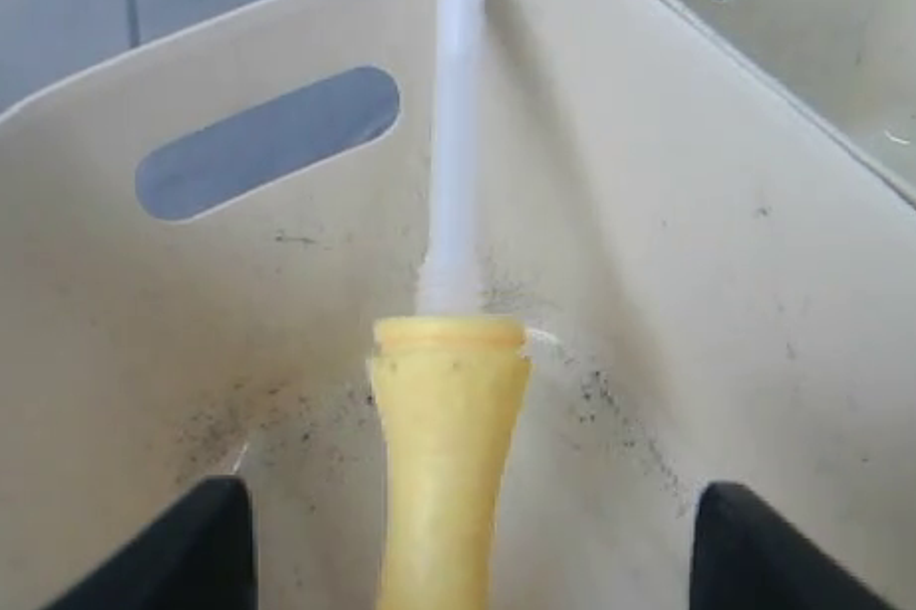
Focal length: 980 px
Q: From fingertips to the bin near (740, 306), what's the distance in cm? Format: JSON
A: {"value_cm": 13.8}
